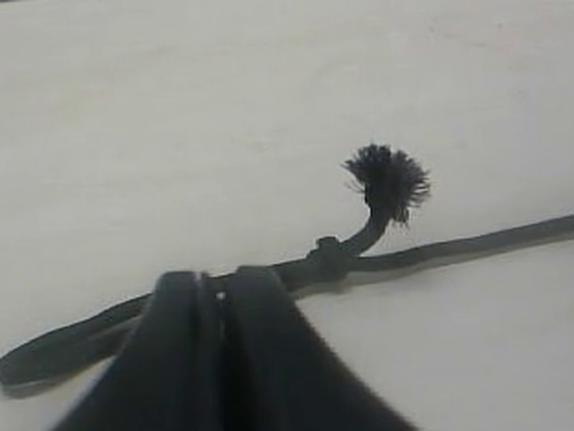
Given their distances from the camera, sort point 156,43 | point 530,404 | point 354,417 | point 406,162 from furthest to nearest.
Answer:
point 156,43 > point 406,162 > point 530,404 > point 354,417

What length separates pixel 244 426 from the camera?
9.0 centimetres

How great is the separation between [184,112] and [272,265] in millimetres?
144

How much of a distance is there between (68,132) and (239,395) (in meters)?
0.430

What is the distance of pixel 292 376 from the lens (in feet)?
0.288

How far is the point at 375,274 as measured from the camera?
1.303ft

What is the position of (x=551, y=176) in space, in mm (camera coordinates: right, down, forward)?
(125, -19, 443)

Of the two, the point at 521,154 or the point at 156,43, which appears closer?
the point at 521,154

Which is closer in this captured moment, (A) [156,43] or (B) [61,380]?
(B) [61,380]

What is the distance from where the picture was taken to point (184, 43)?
57.9 cm

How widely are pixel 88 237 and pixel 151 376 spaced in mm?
351

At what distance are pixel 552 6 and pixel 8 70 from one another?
0.350 metres

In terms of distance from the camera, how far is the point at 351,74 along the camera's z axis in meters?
0.531

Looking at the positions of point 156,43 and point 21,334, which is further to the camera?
point 156,43

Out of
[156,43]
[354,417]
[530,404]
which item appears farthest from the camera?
[156,43]

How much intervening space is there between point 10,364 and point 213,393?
0.950 feet

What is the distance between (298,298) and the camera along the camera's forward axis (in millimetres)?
387

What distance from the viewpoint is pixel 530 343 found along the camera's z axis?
36.2cm

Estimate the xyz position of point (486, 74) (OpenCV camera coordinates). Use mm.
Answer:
(113, -81, 520)

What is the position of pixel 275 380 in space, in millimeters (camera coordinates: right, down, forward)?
(-1, 15, 87)

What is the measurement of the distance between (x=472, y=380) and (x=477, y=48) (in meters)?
0.256

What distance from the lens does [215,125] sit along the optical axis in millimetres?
498

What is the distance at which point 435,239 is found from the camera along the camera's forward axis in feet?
1.354
